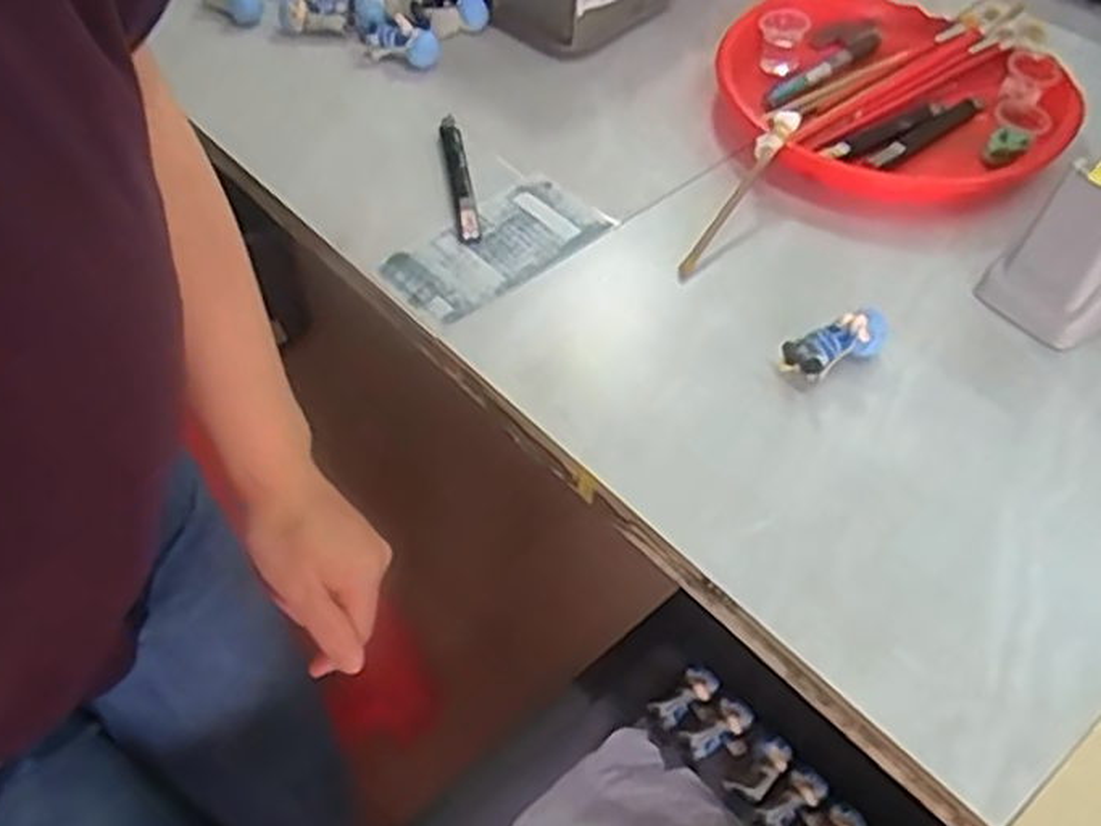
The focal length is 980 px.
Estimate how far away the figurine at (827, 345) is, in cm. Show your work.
Edges: (782, 368), (885, 324)
Actual span across the line of sight ≈ 6.7 cm
Span in pixels = √((885 − 782)² + (368 − 324)²) = 112 px
Depth = focal length × actual span / span in pixels = 980 × 6.7 / 112 = 58.6 cm
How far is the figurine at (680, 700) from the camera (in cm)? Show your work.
Edges: (653, 725), (711, 672)
Actual span across the line of sight ≈ 5.8 cm
Span in pixels = √((711 − 653)² + (725 − 672)²) = 79 px
Depth = focal length × actual span / span in pixels = 980 × 5.8 / 79 = 71.9 cm
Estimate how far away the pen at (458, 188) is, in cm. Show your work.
Edges: (447, 114), (472, 244)
Actual span across the line of sight ≈ 9.5 cm
Span in pixels = √((472 − 447)² + (244 − 114)²) = 132 px
Depth = focal length × actual span / span in pixels = 980 × 9.5 / 132 = 70.5 cm
